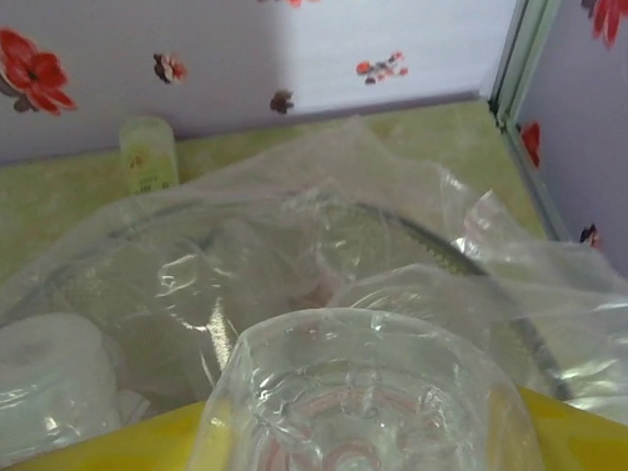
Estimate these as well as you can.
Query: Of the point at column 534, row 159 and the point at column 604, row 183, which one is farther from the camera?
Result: the point at column 534, row 159
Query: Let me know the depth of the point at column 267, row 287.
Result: around 9.9 in
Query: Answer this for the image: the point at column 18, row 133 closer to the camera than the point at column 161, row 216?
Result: no
